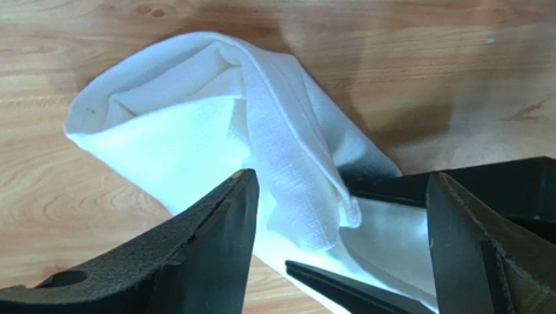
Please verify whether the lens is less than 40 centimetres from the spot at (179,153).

Yes

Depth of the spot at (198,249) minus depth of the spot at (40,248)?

-18.3 centimetres

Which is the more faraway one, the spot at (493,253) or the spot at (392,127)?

The spot at (392,127)

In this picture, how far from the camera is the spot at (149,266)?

8.3 centimetres

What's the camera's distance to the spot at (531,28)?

21.8 centimetres

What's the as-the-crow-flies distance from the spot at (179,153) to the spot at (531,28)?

16.6 centimetres

